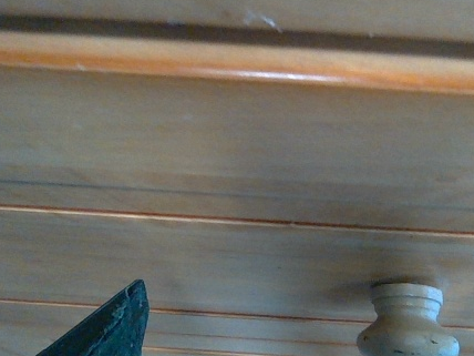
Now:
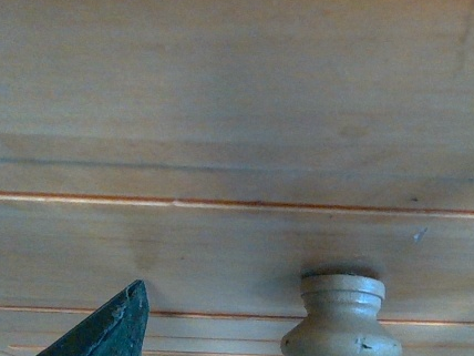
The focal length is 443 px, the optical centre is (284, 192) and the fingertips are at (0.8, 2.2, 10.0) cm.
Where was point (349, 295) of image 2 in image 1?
[416, 300]
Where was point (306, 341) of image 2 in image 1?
[383, 336]
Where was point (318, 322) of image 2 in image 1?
[391, 321]
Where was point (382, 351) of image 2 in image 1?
[446, 346]
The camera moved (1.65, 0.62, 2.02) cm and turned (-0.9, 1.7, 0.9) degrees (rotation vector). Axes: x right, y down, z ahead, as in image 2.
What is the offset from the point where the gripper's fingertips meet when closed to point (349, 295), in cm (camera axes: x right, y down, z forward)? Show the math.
Same point in image 1: (416, 300)
Lens distortion: small
With the camera's turn undone = (416, 300) rotated by (0.9, -1.7, -0.9) degrees = (403, 290)
Shift in x = 403 - 349 = 54 px
Pixels from centre = 403 - 284 = 119 px
Depth = (focal length × move right - pixels from centre × move ahead) / shift = (443 × 1.65 - 119 × 2.02) / 54 = (730.95 - 240.38) / 54 = 490.57 / 54 = 9.1 cm
Right of the camera = (x - centre x) × depth / focal length = (349 - 284) × 9.1 / 443 = 1.3 cm
Down from the camera = (y - centre y) × depth / focal length = (295 - 192) × 9.1 / 443 = 2.1 cm
Offset = (right, down, depth) - fingertips = (1.3, 2.1, 9.1) - (0.8, 2.2, 10.0) = (0.5, -0.1, -0.9) cm
If I closed now, would that point be between the fingertips? yes
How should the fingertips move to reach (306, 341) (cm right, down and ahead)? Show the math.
Same point in image 1: (383, 336)
Lens distortion: small
With the camera's turn undone = (383, 336) rotated by (0.9, -1.7, -0.9) degrees = (371, 326)
Shift in x = 371 - 306 = 65 px
Pixels from centre = 371 - 284 = 87 px
Depth = (focal length × move right - pixels from centre × move ahead) / shift = (443 × 1.65 - 87 × 2.02) / 65 = (730.95 - 175.74) / 65 = 555.21 / 65 = 8.5 cm
Right of the camera = (x - centre x) × depth / focal length = (306 - 284) × 8.5 / 443 = 0.4 cm
Down from the camera = (y - centre y) × depth / focal length = (341 - 192) × 8.5 / 443 = 2.9 cm
Offset = (right, down, depth) - fingertips = (0.4, 2.9, 8.5) - (0.8, 2.2, 10.0) = (-0.4, 0.7, -1.5) cm
If I closed now, would that point be between the fingertips? yes
